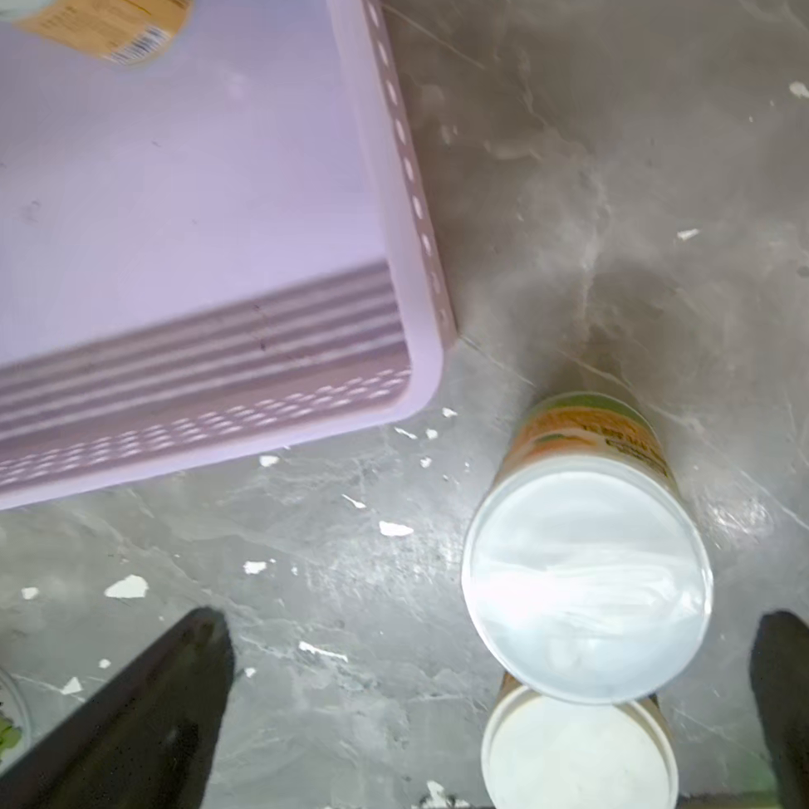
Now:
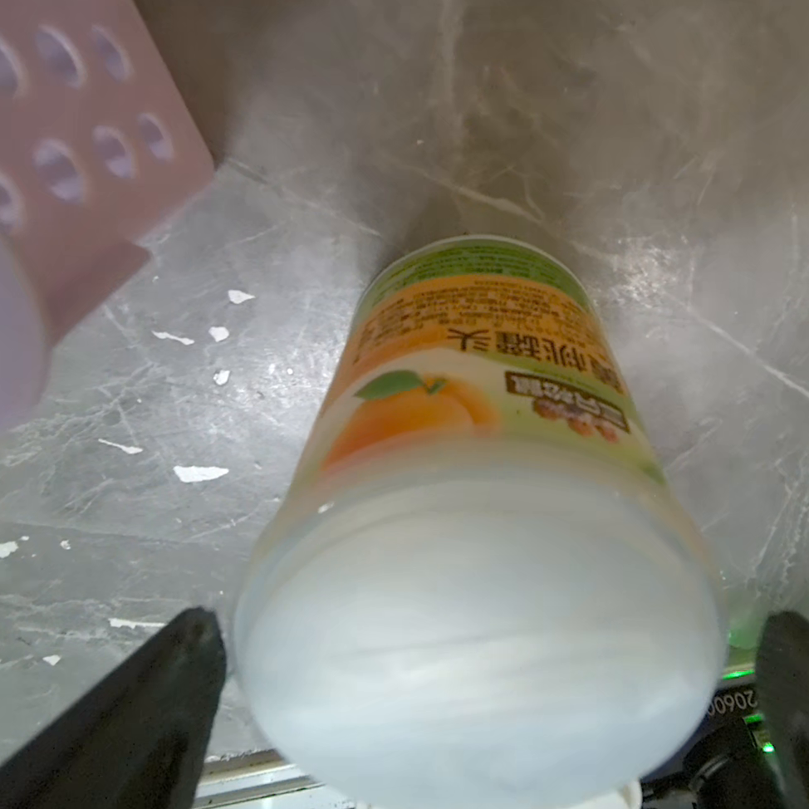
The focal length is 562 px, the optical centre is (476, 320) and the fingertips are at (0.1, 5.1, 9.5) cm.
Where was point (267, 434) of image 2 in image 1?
[443, 507]
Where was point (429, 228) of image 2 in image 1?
[564, 385]
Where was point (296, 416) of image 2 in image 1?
[464, 495]
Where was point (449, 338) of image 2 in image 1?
[577, 426]
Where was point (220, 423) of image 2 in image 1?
[417, 494]
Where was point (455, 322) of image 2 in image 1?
[580, 421]
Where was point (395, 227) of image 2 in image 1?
[544, 382]
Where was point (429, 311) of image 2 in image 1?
[565, 417]
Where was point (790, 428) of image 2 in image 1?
[807, 561]
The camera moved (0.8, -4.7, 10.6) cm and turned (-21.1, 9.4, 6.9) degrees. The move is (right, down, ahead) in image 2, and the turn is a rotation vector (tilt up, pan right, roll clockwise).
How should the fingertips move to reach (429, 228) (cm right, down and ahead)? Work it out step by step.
Same point in image 1: (564, 385)
Lens distortion: small, but non-square pixels can throw off triangulation
Estimated depth ≈ 14.8 cm
Right of the camera ≈ -1.2 cm
Down from the camera ≈ -2.2 cm
From the fingertips = (right, down, depth) - fingertips = (-1.2, -2.2, 14.8) - (0.1, 5.1, 9.5) = (-1.3, -7.3, 5.3) cm
Between the fingers? no
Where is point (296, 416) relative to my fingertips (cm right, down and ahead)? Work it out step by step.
Same point in image 1: (464, 495)
Lens distortion: small
Corrected for the turn = (464, 495) rotated by (21.1, -9.4, -6.9) degrees = (381, 289)
Parallax in y = 289 - 416 = -127 px
Pixels from centre = 289 - 320 = -31 px
Depth = (focal length × move down - pixels from centre × move ahead) / parallax = (562 × (-4.7) - (-31) × 10.6) / (-127) = (-2641.4 - (-328.6)) / (-127) = -2312.8 / (-127) = 18.2 cm
Right of the camera ≈ -5.9 cm
Down from the camera ≈ 2.9 cm
From the fingertips = (right, down, depth) - fingertips = (-5.9, 2.9, 18.2) - (0.1, 5.1, 9.5) = (-6.0, -2.2, 8.7) cm
Between the fingers? no
